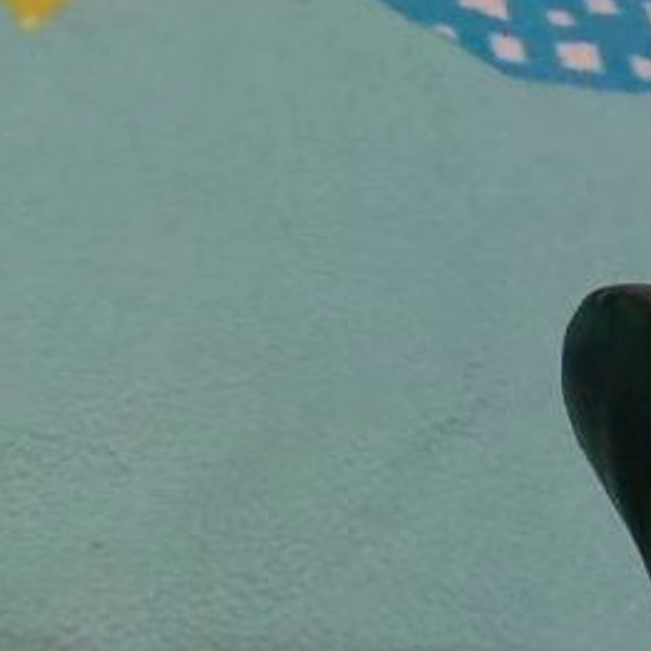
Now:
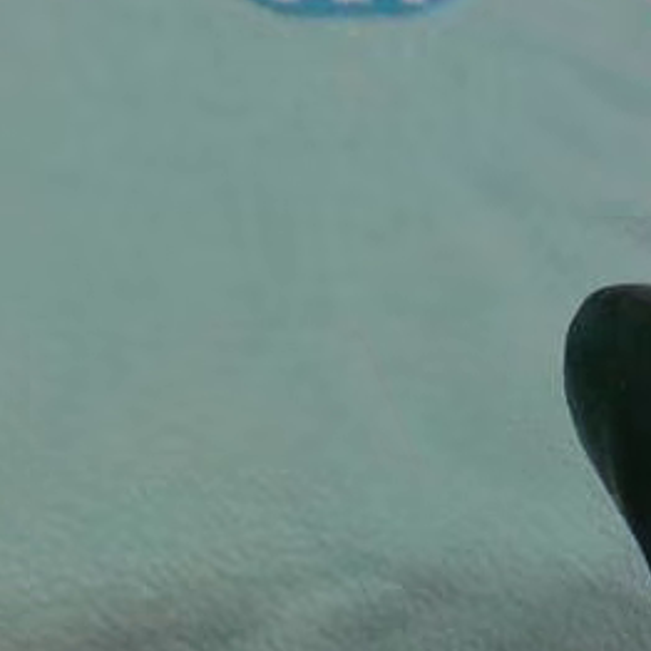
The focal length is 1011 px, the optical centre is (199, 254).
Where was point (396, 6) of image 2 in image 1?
[630, 81]
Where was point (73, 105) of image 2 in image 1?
[288, 146]
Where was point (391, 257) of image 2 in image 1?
hidden
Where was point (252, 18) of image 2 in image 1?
[477, 77]
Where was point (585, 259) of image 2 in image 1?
out of view
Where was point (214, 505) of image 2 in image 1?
[411, 597]
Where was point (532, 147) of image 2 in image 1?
out of view
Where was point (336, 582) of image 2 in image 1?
out of view
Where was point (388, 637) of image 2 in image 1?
out of view
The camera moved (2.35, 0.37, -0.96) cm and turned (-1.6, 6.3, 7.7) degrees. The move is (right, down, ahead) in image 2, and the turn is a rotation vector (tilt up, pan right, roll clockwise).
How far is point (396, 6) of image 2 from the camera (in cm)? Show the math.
Same point in image 1: (630, 81)
Lens distortion: small
With the camera's turn undone = (630, 81) rotated by (1.6, -6.3, -7.7) degrees = (479, 12)
Disparity in x = 479 - 396 = 83 px
Pixels from centre = 479 - 199 = 280 px
Depth = (focal length * move right - pixels from centre * move ahead) / disparity = (1011 * 2.35 - 280 * (-0.96)) / 83 = (2375.85 - (-268.8)) / 83 = 2644.65 / 83 = 31.9 cm
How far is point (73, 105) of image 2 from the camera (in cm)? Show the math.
Same point in image 1: (288, 146)
Lens distortion: small
With the camera's turn undone = (288, 146) rotated by (1.6, -6.3, -7.7) degrees = (160, 114)
Disparity in x = 160 - 73 = 87 px
Pixels from centre = 160 - 199 = -39 px
Depth = (focal length * move right - pixels from centre * move ahead) / disparity = (1011 * 2.35 - (-39) * (-0.96)) / 87 = (2375.85 - 37.44) / 87 = 2338.41 / 87 = 26.9 cm
